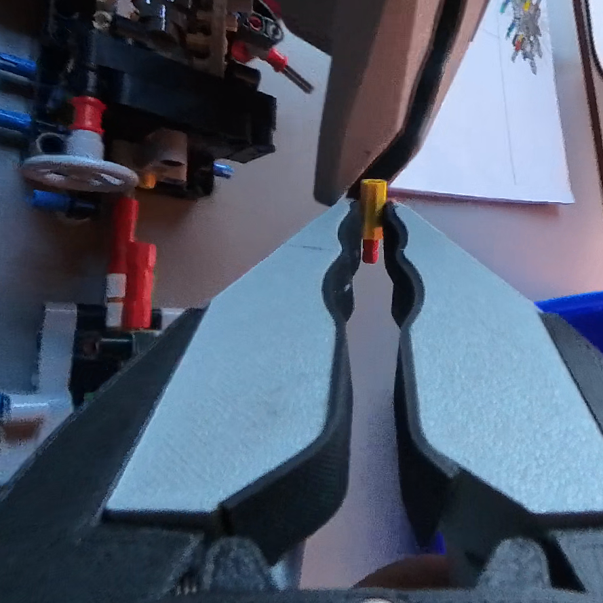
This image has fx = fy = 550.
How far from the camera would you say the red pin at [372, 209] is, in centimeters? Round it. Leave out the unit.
13
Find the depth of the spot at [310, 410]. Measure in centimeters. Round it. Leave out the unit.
8
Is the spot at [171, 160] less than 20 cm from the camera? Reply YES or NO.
YES.
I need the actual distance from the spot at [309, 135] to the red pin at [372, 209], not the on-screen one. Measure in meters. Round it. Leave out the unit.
0.11
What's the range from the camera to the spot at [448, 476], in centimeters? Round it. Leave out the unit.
7
